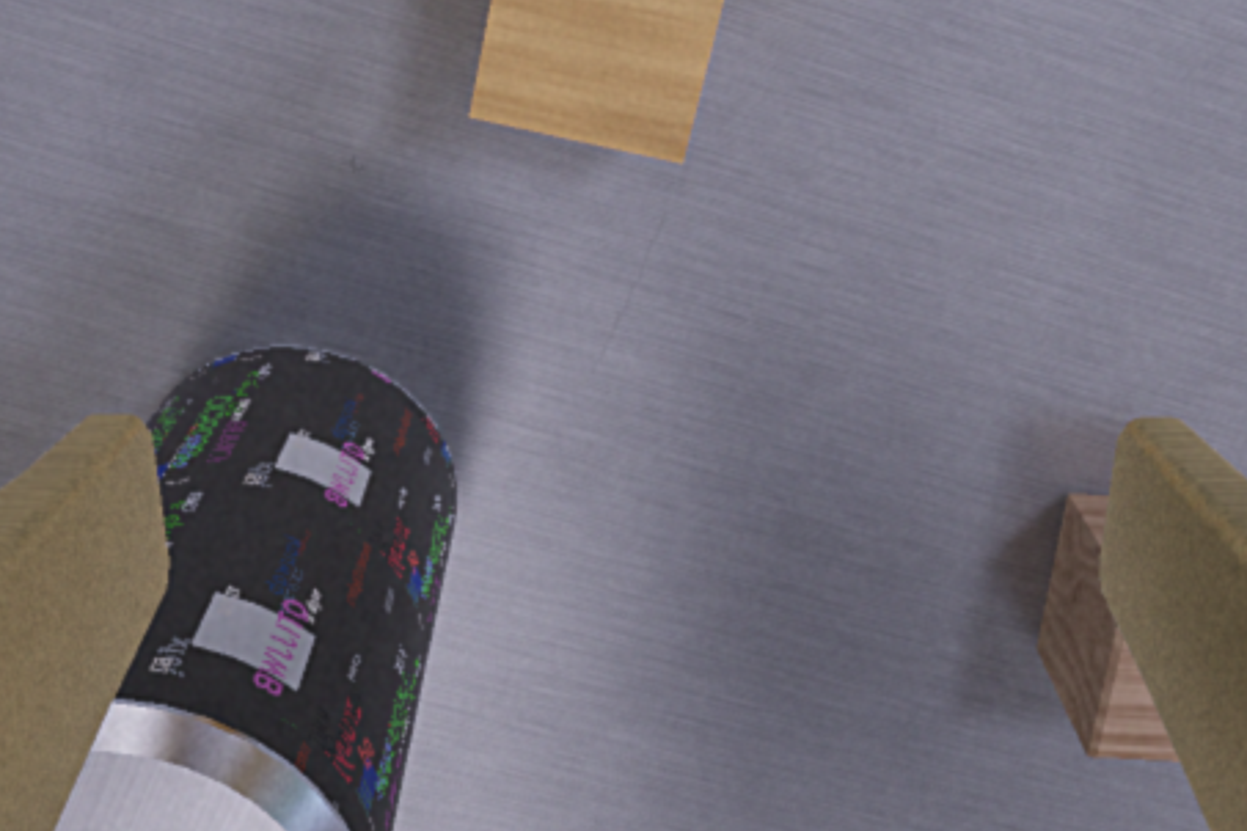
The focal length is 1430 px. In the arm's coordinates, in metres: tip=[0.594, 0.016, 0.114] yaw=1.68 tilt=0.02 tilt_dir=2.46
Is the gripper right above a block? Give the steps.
Block: pixel (601, 20)
Going straight down, the gripper lands at: (623, 116)
Error right in the picture ≈ -0.003 m
Error up in the picture ≈ 0.015 m
Picture right, in the arm's axes = (cos(yaw), sin(yaw)) = (cos(1.68), sin(1.68)) = (-0.109, 0.994)
Picture up, in the arm's axes = (-sin(yaw), cos(yaw)) = (-0.994, -0.109)
Move = error right * picture right + error up * picture up = -0.003 * (-0.109, 0.994) + 0.015 * (-0.994, -0.109) = (-0.015, -0.005) m
Target = tip + move = (0.594, 0.016) + (-0.015, -0.005) = (0.579, 0.011) m
Length of the move = sqrt((-0.015)^2 + (-0.005)^2) = 0.016 m
Lined up (within 0.02 m)? 0.016 < 0.02, so yes
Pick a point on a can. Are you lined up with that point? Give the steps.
Can: pixel (262, 672)
Going straight down, the gripper lands at: (623, 116)
Error right in the picture ≈ -0.049 m
Error up in the picture ≈ -0.060 m
Picture right, in the arm's axes = (cos(yaw), sin(yaw)) = (cos(1.68), sin(1.68)) = (-0.109, 0.994)
Picture up, in the arm's axes = (-sin(yaw), cos(yaw)) = (-0.994, -0.109)
Move = error right * picture right + error up * picture up = -0.049 * (-0.109, 0.994) + (-0.060) * (-0.994, -0.109) = (0.065, -0.042) m
Target = tip + move = (0.594, 0.016) + (0.065, -0.042) = (0.659, -0.026) m
Length of the move = sqrt(0.065^2 + (-0.042)^2) = 0.077 m
Lined up (within 0.02 m)? 0.077 >= 0.02, so no
